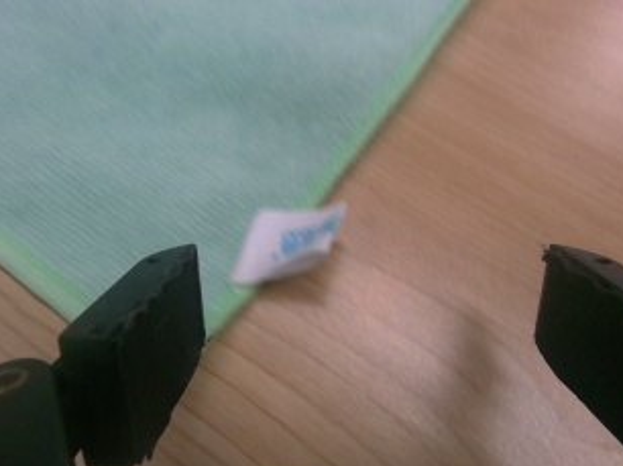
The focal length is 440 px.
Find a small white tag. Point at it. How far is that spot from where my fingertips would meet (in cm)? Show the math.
Where the fingertips would meet: at (365, 277), depth ≈ 11.2 cm
Small white tag: at (290, 243), depth ≈ 13.3 cm
Ahead = object depth − fingertip depth = 13.3 − 11.2 = 2.1 cm
Right of the fingertips ≈ -2.1 cm
Down from the fingertips ≈ -0.9 cm
Distance = √(ahead² + right² + down²) = √(2.1² + (-2.1)² + (-0.9)²) = 3.1 cm
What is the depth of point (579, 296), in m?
0.08
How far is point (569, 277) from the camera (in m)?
0.08
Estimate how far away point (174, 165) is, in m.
0.14
